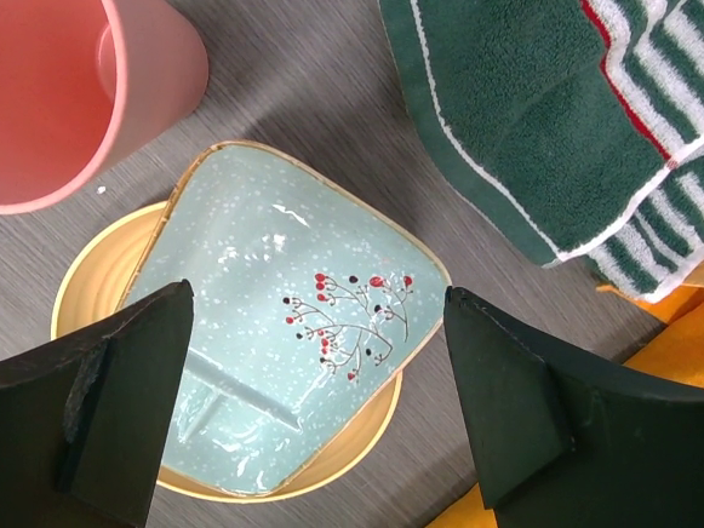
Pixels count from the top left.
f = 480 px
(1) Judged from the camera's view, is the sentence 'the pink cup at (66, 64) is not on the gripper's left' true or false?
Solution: false
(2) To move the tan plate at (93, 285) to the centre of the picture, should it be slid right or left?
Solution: right
